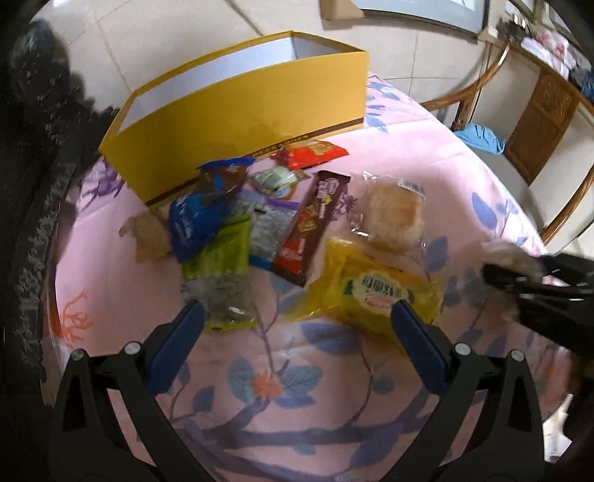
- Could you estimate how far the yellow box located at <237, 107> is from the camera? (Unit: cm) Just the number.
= 20.4
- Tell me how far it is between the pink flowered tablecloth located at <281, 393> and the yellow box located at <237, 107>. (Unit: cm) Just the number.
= 27.0
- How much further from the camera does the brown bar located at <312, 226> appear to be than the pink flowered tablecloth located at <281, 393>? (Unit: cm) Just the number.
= 5.8
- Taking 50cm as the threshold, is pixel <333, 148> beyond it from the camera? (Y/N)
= N
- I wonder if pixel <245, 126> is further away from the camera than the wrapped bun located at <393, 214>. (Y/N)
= Y
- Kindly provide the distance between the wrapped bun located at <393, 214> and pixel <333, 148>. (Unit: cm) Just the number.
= 9.6
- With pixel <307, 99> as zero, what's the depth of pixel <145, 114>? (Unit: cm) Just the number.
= 8.9
